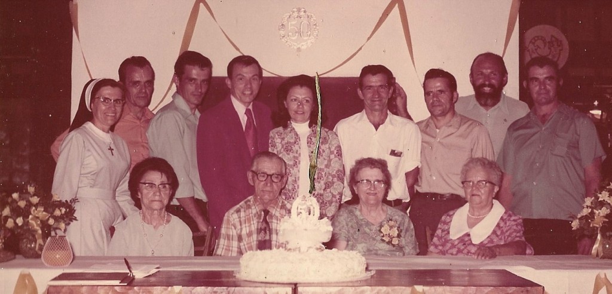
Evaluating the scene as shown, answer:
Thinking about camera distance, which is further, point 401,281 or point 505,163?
point 505,163

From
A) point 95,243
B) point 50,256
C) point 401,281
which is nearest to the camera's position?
point 401,281

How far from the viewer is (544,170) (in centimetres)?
596

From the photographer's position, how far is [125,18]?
6.09 metres

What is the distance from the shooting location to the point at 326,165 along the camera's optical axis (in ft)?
19.2

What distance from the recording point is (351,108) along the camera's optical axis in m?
5.94

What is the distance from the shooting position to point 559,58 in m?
5.99

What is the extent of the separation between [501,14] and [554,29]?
44 centimetres

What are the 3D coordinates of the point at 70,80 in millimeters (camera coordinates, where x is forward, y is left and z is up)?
(6008, 1863, 523)

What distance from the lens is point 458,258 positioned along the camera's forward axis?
4410mm

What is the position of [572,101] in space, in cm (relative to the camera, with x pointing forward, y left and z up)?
(596, -209, 36)

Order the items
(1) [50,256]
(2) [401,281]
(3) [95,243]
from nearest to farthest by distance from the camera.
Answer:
(2) [401,281] < (1) [50,256] < (3) [95,243]

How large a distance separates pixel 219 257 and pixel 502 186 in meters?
2.53

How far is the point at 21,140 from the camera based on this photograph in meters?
6.09

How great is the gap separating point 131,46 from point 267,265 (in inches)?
126

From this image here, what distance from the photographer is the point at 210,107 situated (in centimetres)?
595

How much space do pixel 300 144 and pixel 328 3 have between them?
46.0 inches

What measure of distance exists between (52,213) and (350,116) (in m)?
2.41

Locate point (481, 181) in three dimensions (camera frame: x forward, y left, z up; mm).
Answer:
(5238, -1211, -237)

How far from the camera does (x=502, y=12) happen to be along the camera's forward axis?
19.7 ft

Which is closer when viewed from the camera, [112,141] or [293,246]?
[293,246]

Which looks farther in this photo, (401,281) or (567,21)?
(567,21)

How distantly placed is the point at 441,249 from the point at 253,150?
5.63 ft
